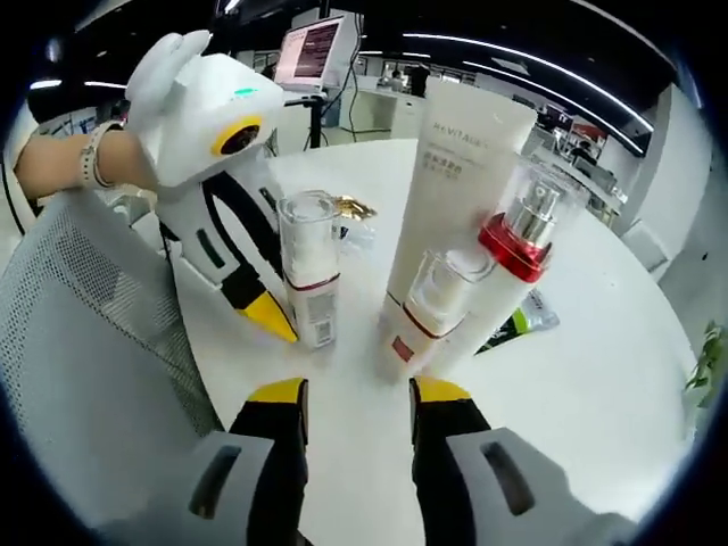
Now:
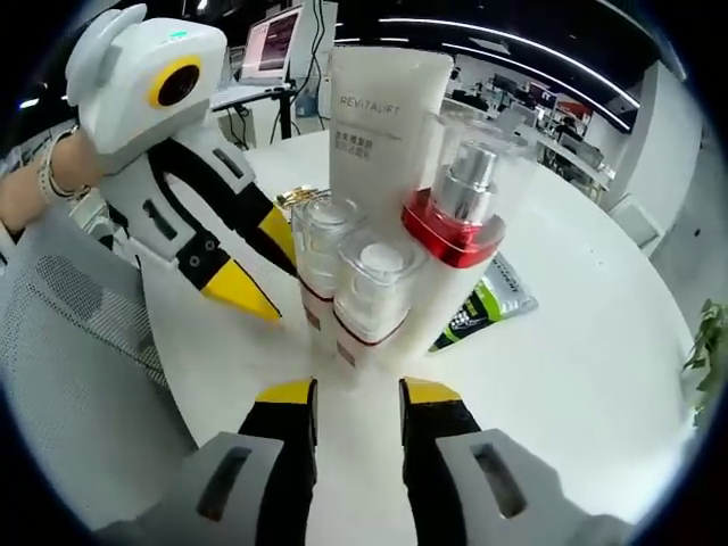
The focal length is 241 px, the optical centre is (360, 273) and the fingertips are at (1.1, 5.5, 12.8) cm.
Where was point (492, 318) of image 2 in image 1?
[520, 330]
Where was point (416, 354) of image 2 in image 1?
[465, 355]
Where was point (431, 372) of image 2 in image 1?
[448, 373]
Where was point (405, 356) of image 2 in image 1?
[451, 358]
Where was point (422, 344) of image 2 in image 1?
[472, 346]
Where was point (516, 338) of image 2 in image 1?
[539, 349]
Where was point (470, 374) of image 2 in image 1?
[495, 379]
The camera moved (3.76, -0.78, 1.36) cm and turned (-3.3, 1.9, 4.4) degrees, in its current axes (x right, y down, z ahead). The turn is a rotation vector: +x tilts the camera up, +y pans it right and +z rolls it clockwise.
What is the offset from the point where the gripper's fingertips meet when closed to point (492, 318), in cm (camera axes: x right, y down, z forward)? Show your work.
Match in image 1: (520, 330)
Lens distortion: too large to triangulate
Depth by eye ≈ 20.6 cm
Right of the camera ≈ 12.9 cm
Down from the camera ≈ 4.3 cm
From the fingertips = (right, down, depth) − fingertips = (12.9, 4.3, 20.6) − (1.1, 5.5, 12.8) = (11.8, -1.2, 7.8) cm
Would closing now pinch that exact spot? no
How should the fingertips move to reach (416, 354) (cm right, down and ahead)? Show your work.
Match in image 1: (465, 355)
Lens distortion: too large to triangulate
Depth by eye ≈ 15.2 cm
Right of the camera ≈ 3.8 cm
Down from the camera ≈ 5.4 cm
From the fingertips = (right, down, depth) − fingertips = (3.8, 5.4, 15.2) − (1.1, 5.5, 12.8) = (2.7, -0.1, 2.4) cm
Would closing now pinch that exact spot? no
